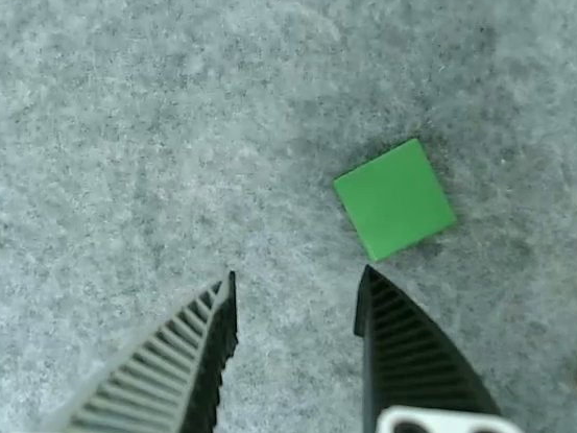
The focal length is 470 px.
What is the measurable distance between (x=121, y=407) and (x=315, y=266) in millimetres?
117

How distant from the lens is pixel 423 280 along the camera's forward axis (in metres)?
0.190

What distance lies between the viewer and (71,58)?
0.188m

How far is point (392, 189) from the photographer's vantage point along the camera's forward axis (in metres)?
0.179

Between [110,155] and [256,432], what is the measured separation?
129 millimetres

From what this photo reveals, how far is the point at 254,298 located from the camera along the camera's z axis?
0.193 meters

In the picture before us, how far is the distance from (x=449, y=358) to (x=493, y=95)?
0.126 m

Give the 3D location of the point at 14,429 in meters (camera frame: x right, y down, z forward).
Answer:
(-0.117, 0.091, 0.200)

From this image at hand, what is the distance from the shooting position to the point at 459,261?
189 millimetres

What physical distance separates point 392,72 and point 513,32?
0.158 feet

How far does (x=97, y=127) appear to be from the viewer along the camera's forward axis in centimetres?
18.9

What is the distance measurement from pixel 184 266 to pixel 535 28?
16.7 cm

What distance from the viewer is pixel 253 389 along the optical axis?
0.196 metres

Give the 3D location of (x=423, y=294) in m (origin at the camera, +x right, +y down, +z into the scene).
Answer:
(0.055, 0.032, 0.191)

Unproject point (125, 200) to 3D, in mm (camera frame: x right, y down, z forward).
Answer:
(-66, -6, 191)

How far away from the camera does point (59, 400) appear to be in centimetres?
19.9

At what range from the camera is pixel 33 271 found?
0.195m

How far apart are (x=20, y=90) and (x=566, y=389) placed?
252 mm
